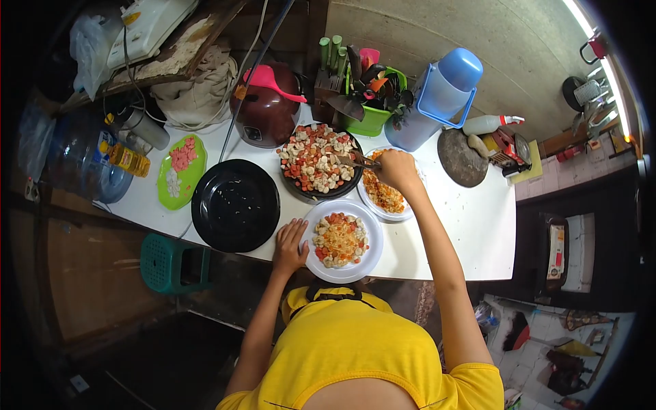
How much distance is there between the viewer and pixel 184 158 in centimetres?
52.0

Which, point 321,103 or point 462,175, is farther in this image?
point 462,175

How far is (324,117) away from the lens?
593 millimetres

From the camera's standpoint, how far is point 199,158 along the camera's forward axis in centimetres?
54.0

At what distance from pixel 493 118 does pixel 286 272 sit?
0.769 meters

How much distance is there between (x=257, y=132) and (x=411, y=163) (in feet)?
1.215

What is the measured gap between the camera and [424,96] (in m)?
0.386

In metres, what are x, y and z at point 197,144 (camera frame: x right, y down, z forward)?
(-0.427, -0.204, 0.544)

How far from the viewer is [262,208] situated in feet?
1.619

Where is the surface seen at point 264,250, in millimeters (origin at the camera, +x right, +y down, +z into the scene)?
(-180, 114, 532)

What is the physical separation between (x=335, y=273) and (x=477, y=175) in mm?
590

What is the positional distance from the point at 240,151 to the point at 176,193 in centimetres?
24.4

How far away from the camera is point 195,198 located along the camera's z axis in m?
0.456

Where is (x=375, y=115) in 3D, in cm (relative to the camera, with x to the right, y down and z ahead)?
(13.0, -27.4, 56.8)

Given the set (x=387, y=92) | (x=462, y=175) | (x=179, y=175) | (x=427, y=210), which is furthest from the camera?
(x=462, y=175)

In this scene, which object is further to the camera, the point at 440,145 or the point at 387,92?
the point at 440,145

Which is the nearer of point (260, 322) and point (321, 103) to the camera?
point (260, 322)

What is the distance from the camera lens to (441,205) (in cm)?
61.9

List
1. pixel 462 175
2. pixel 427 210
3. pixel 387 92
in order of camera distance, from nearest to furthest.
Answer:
pixel 427 210 → pixel 387 92 → pixel 462 175

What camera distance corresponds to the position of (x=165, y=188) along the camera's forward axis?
0.507m

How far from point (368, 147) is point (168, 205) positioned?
653mm

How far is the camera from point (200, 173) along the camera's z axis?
0.542 m

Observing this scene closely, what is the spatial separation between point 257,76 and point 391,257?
1.952 ft
